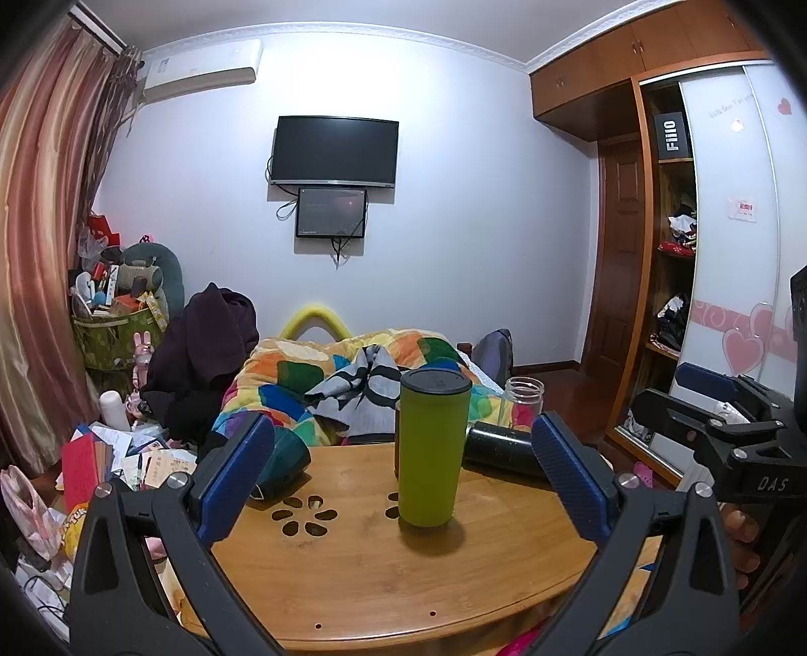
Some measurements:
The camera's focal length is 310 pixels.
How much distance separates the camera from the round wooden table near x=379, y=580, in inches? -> 8.7 inches.
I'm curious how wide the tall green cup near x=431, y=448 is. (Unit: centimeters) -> 6.4 centimeters.
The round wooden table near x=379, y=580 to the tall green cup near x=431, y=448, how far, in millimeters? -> 146 millimeters.
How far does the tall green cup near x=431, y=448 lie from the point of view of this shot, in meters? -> 0.260 meters.
